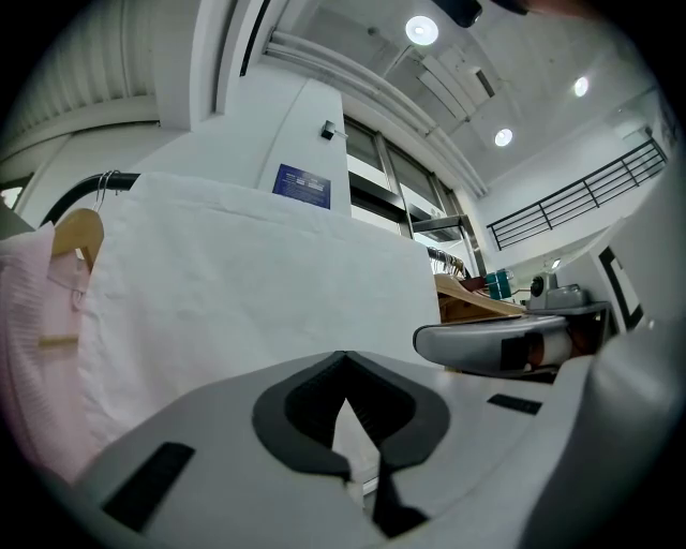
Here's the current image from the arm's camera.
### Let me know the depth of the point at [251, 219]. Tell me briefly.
About 171 mm.

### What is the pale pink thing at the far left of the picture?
It is a pink garment hanging on a wooden hanger.

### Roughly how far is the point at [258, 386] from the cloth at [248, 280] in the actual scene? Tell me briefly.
About 117 mm.

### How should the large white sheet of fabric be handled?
Grip it gently by an edge and move it slowly so it doesn't snag or crease.

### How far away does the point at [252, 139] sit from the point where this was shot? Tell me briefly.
That's 699 mm.

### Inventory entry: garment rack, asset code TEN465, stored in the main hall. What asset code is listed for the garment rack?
The asset code listed for the garment rack is TEN465.

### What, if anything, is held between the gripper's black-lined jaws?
Possibly a bit of white fabric, but it's unclear

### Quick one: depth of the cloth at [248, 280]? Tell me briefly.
152 mm.

